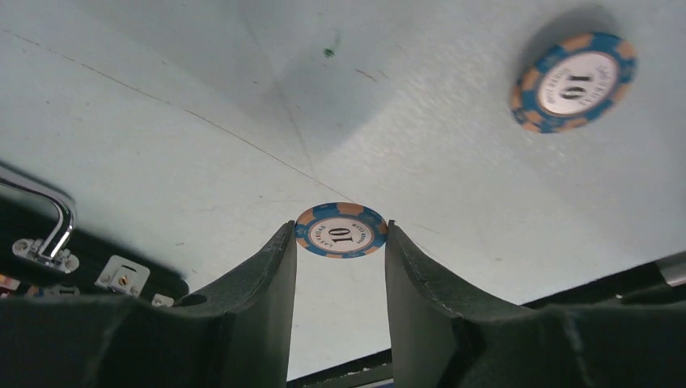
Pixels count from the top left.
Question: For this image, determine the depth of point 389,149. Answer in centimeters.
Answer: 17.8 cm.

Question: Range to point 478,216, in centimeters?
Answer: 21.1 cm.

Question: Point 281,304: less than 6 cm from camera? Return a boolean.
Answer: False

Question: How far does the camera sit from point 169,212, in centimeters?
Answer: 22.8 cm.

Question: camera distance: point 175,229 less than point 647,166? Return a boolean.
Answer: False

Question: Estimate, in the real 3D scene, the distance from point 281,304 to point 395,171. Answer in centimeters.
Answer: 11.4 cm.

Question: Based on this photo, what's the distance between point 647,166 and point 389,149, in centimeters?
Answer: 13.2 cm.

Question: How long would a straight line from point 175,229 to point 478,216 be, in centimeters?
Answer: 20.2 cm.

